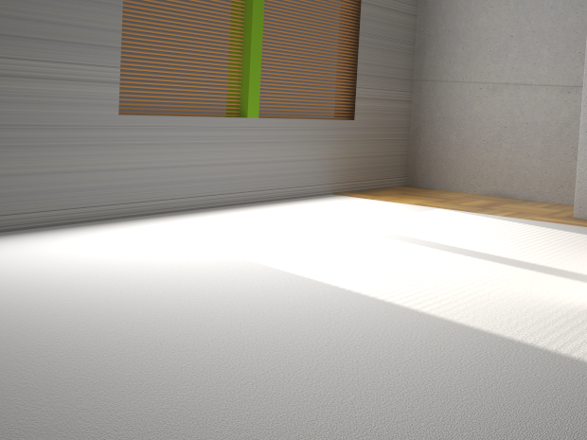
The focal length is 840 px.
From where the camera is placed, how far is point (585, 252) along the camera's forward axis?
501 cm

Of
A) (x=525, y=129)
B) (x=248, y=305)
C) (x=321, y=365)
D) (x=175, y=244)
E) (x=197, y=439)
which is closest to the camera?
(x=197, y=439)

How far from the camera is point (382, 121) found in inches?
315

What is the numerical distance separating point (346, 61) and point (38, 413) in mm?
6002

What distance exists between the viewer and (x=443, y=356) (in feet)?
9.25

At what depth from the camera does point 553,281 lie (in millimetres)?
4106

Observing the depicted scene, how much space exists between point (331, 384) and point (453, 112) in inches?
238

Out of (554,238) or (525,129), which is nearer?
(554,238)

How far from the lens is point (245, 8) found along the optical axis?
247 inches

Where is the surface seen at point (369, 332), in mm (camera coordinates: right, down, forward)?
(280, 409, 3073)

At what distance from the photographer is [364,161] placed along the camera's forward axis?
7.83 m

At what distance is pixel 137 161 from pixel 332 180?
2329 mm

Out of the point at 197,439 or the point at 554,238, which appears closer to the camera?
the point at 197,439

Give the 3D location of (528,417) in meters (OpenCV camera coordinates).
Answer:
(0.65, 0.54, 2.29)

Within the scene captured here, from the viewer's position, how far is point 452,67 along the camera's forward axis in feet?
26.7

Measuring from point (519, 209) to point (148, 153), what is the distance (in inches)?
127

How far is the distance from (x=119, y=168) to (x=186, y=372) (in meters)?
3.05

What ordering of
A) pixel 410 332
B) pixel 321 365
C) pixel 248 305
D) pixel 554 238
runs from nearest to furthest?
1. pixel 321 365
2. pixel 410 332
3. pixel 248 305
4. pixel 554 238

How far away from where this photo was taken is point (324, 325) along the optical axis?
10.3ft

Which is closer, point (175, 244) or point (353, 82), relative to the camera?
point (175, 244)

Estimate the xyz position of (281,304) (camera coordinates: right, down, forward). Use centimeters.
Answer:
(-4, 34, 344)

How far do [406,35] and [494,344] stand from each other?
570cm

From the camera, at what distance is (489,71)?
7901 mm
